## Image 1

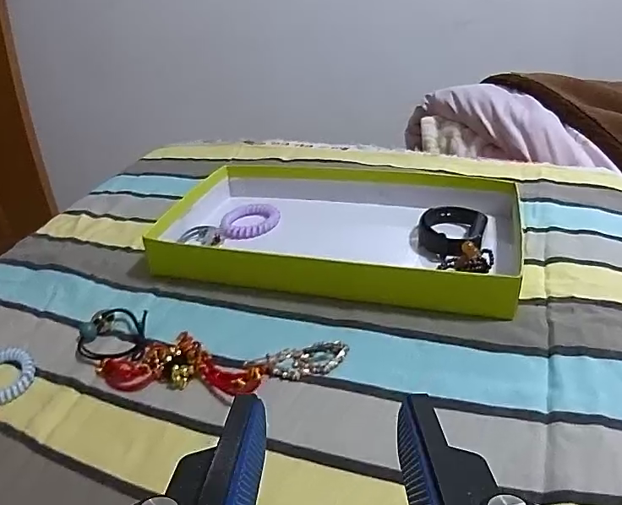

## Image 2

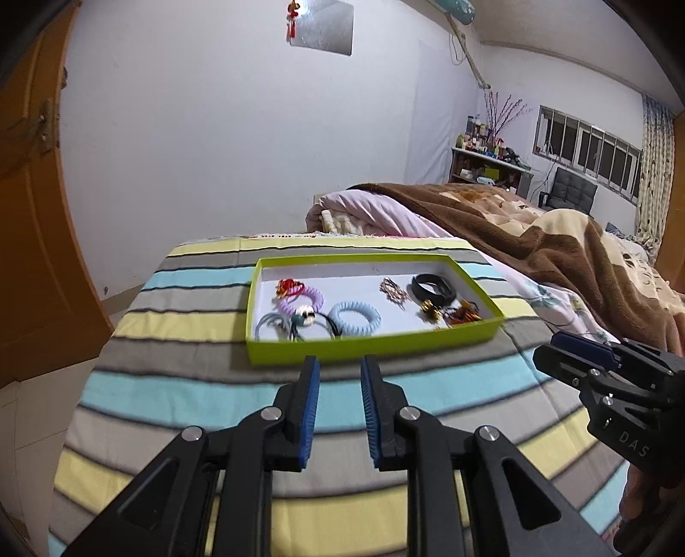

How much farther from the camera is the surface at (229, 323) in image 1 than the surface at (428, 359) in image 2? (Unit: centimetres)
9.5 cm
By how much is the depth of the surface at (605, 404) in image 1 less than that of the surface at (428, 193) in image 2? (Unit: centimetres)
49.2 cm
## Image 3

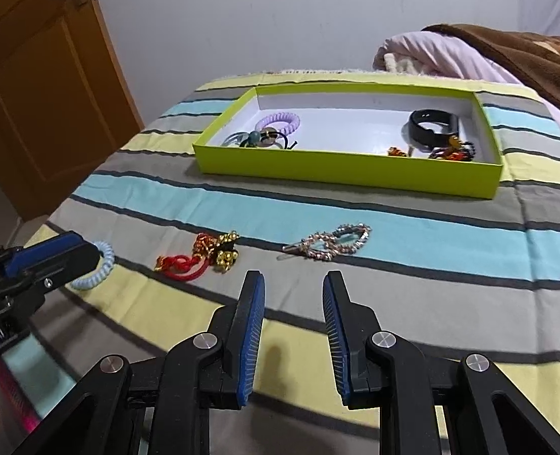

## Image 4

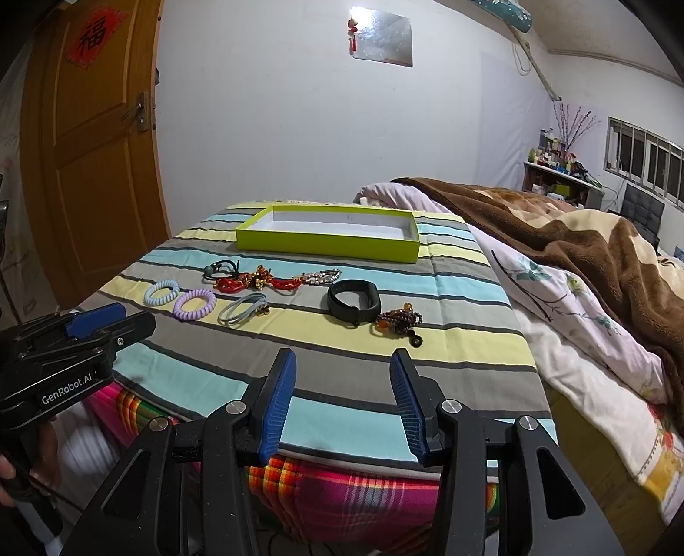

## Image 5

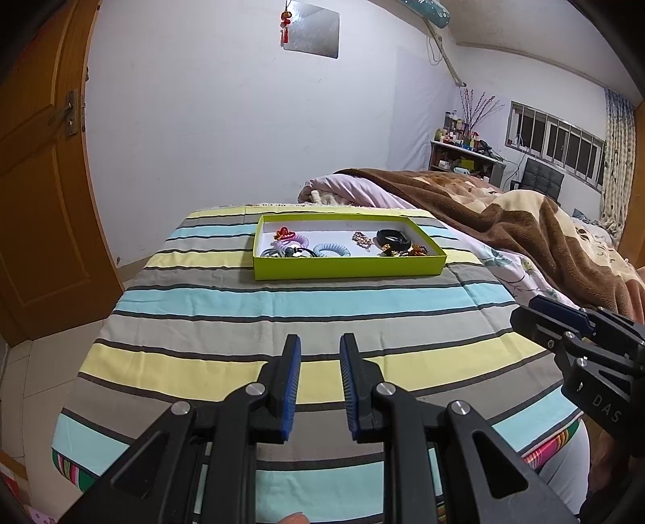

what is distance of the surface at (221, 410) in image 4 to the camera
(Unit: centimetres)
7.2 cm
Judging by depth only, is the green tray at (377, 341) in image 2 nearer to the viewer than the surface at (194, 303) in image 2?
yes
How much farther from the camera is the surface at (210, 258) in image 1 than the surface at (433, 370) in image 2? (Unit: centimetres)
13.2 cm
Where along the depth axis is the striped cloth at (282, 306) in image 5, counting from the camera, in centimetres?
27.8 cm
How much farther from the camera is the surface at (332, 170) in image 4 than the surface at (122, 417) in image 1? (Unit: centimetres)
117.2 cm
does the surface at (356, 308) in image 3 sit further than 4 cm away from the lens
yes
